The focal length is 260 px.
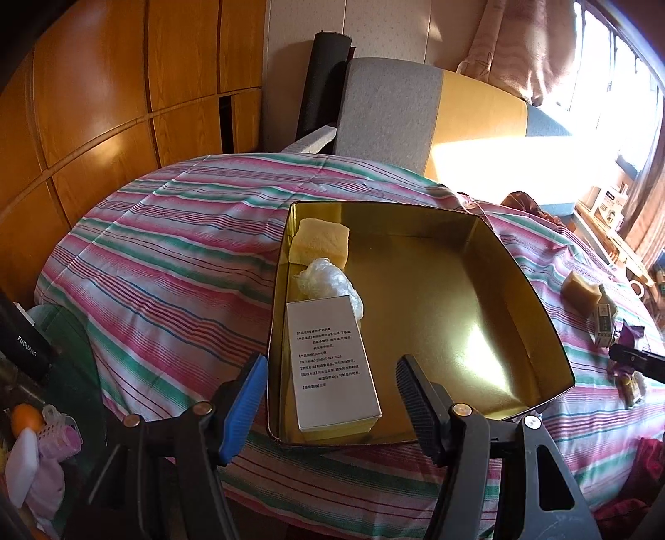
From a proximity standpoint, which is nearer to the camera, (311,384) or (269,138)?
(311,384)

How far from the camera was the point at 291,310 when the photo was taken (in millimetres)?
188

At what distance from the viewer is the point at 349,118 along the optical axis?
85.0 centimetres

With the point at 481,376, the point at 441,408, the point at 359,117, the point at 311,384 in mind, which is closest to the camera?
the point at 441,408

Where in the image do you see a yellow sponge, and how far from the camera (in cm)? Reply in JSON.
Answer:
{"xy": [322, 245], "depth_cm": 27.8}

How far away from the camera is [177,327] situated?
0.750ft

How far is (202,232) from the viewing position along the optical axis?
0.34 m

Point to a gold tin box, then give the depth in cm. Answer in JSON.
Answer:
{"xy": [523, 307], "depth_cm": 24.0}

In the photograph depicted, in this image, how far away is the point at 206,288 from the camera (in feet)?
0.88

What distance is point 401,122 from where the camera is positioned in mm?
803

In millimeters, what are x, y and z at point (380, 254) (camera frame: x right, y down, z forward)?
(65, -46, 323)

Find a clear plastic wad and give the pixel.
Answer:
(328, 283)

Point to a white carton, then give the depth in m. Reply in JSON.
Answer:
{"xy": [332, 361], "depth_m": 0.160}

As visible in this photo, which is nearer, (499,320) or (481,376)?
(481,376)

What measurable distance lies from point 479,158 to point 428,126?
0.24 meters

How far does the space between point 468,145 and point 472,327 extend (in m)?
0.88

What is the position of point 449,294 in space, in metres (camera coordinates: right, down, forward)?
(0.144, 0.005, 0.286)

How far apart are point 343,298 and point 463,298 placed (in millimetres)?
174

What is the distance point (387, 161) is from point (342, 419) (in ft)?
3.27

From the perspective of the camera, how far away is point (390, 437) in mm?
175

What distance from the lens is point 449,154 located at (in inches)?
32.15
